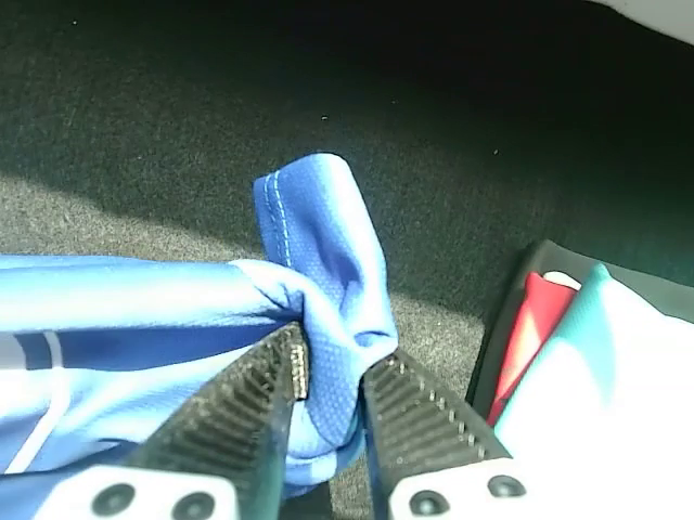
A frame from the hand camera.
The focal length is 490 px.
For the point at x=388, y=455 versus the point at x=130, y=23, the deeper object is the point at x=130, y=23.
The camera sees the red garment located at x=530, y=325 at a depth of 208 millimetres.
Measured from the camera, the point at x=550, y=366 is 192 millimetres away.
In this photo, of the point at x=466, y=502 and the point at x=490, y=358, the more distant one is the point at x=490, y=358.
